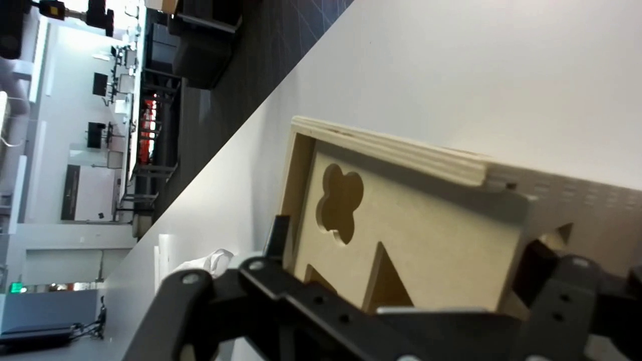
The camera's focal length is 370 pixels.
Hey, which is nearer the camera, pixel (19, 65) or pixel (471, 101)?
pixel (471, 101)
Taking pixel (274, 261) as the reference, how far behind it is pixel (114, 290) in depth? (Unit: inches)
107.4
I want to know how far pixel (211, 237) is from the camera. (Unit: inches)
35.0
